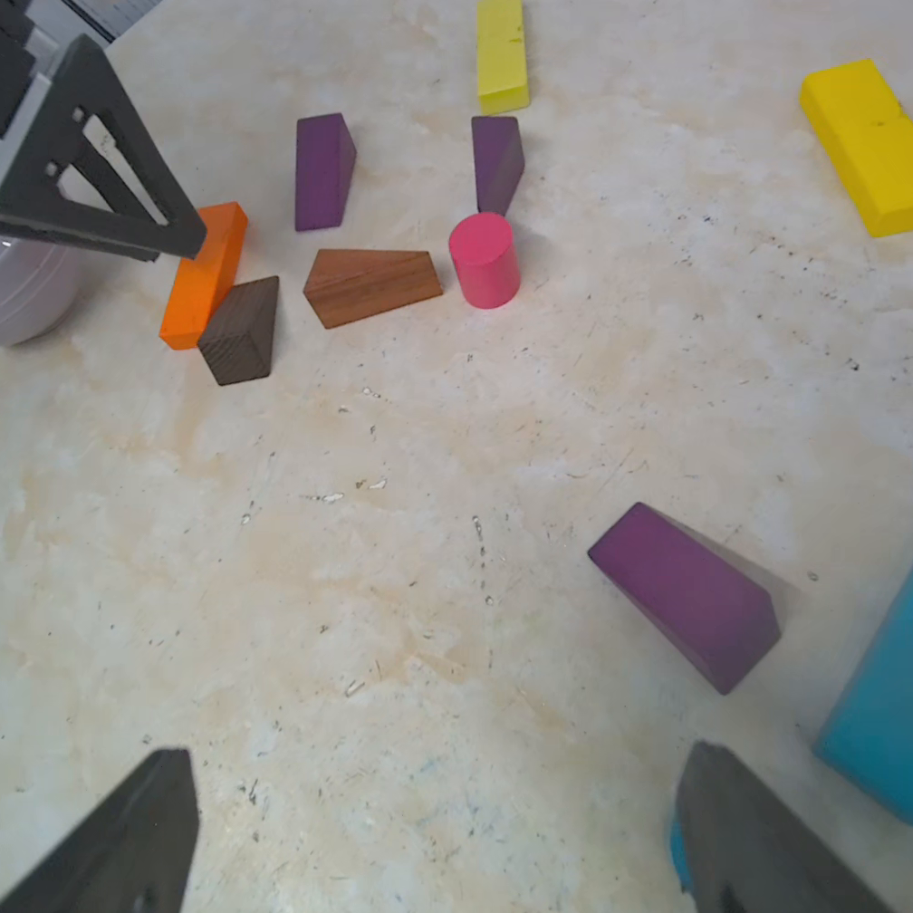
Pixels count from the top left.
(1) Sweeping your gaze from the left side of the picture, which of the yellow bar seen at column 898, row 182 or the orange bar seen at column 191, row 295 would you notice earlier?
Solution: The orange bar
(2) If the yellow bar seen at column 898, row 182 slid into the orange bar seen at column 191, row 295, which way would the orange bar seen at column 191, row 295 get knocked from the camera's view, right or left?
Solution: Left
